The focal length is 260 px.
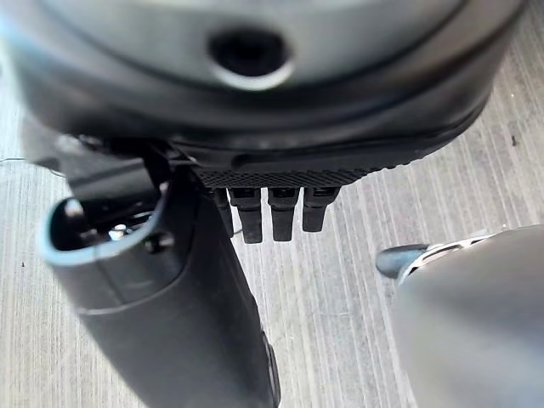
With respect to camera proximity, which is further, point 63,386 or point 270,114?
point 63,386

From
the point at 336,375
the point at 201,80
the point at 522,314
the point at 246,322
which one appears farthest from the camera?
the point at 336,375

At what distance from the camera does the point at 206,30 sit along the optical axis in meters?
0.041

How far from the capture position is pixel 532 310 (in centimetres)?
12.8

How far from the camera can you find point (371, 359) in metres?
0.521

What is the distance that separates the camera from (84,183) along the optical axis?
50 mm

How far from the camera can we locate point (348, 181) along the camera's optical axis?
96 mm

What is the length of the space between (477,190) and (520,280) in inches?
20.54

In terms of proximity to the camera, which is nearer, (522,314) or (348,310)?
(522,314)

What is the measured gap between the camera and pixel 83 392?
1.764 ft

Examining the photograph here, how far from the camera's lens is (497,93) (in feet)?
1.887

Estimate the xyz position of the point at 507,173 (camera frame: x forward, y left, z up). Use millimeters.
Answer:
(560, -519, 86)

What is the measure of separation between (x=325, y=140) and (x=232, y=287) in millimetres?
43

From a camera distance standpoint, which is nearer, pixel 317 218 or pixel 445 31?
pixel 445 31

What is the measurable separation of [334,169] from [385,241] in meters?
0.527

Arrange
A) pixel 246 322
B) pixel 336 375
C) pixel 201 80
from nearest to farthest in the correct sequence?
pixel 201 80
pixel 246 322
pixel 336 375

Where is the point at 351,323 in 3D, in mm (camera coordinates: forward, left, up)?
(530, -166, -227)

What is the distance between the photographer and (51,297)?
56.9cm

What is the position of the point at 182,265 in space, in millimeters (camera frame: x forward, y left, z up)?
(52, 18, -11)

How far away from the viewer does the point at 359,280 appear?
0.538 m

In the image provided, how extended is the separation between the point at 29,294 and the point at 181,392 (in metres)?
0.741

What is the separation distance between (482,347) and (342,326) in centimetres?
42.8

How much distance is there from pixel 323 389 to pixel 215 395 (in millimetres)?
551
